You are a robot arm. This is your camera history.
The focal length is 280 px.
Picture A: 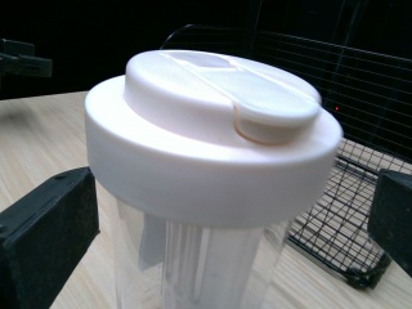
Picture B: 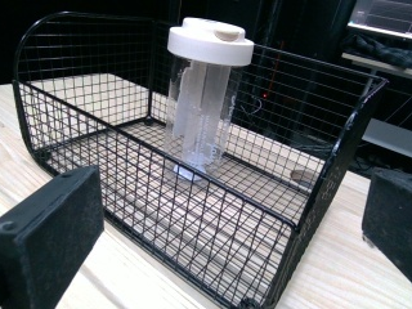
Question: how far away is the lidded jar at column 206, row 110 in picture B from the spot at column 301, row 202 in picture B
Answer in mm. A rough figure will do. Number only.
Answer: 173

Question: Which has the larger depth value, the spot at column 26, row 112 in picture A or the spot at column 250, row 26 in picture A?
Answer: spot at column 250, row 26 in picture A

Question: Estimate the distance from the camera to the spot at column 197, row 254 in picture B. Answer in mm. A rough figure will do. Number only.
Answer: 249

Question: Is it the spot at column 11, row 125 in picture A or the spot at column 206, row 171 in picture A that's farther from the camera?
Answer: spot at column 11, row 125 in picture A

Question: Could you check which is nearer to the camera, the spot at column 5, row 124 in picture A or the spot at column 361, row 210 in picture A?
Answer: spot at column 361, row 210 in picture A

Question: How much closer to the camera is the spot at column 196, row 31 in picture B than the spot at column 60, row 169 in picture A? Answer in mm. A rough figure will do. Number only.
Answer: 84

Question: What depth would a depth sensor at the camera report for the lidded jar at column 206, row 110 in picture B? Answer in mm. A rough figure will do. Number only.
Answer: 279

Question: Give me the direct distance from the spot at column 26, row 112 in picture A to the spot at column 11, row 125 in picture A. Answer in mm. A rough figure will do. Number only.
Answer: 52

